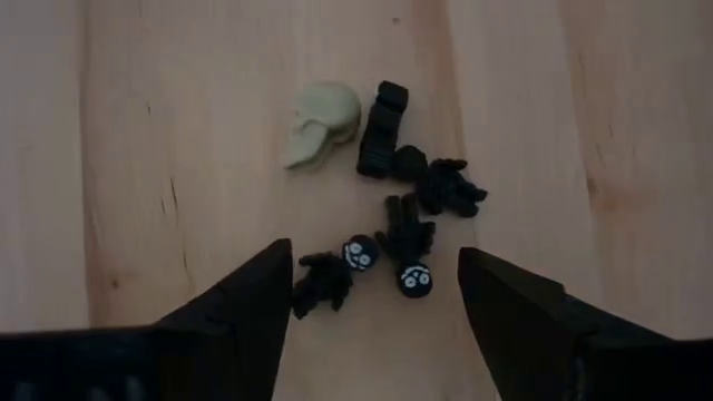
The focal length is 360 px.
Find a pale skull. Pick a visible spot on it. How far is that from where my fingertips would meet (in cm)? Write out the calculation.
Where the fingertips would meet: pixel (392, 266), depth ≈ 11.0 cm
Pale skull: pixel (321, 123), depth ≈ 12.0 cm
Ahead = object depth - fingertip depth = 12.0 - 11.0 = 1.0 cm
Right of the fingertips ≈ -2.3 cm
Down from the fingertips ≈ -4.6 cm
Distance = sqrt(ahead^2 + right^2 + down^2) = sqrt(1.0^2 + (-2.3)^2 + (-4.6)^2) = 5.2 cm
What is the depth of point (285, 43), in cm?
13.8
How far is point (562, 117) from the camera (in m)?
0.143
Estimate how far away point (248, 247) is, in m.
0.129
